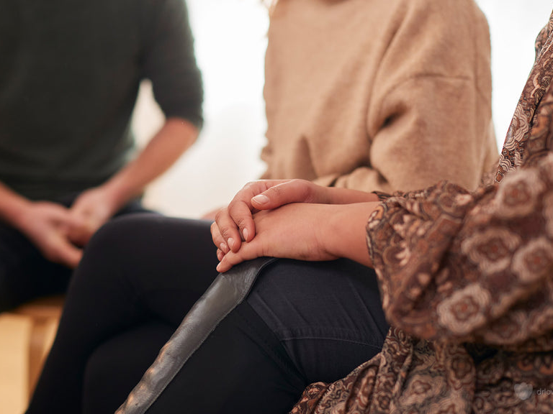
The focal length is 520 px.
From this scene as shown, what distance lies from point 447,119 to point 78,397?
610mm

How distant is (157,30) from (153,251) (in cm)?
72

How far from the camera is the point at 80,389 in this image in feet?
2.17

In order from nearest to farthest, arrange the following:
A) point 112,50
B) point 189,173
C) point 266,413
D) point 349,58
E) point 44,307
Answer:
point 266,413
point 349,58
point 44,307
point 112,50
point 189,173

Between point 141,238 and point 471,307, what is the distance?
42 cm

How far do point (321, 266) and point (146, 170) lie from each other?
0.72 metres

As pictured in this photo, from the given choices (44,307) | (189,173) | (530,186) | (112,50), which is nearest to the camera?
(530,186)

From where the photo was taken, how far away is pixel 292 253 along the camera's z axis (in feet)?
1.80

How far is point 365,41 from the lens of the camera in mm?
777

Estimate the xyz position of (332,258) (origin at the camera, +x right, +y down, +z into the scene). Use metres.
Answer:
(0.06, 0.05, 0.56)

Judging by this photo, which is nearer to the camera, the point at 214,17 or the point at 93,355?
the point at 93,355

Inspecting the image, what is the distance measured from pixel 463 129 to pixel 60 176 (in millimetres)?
860

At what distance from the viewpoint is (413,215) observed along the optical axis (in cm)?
44

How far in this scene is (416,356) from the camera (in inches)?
19.4

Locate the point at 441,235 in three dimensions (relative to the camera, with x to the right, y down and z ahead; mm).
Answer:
(128, 22, 414)

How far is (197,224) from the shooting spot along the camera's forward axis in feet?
2.22

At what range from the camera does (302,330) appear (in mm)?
515

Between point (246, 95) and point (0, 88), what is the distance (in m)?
0.54

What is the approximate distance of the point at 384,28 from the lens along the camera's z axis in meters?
0.74

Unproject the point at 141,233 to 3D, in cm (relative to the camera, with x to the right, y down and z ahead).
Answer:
(-18, 4, 67)

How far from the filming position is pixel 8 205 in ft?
3.41

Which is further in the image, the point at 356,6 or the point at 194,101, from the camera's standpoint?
the point at 194,101

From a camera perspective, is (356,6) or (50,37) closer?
(356,6)
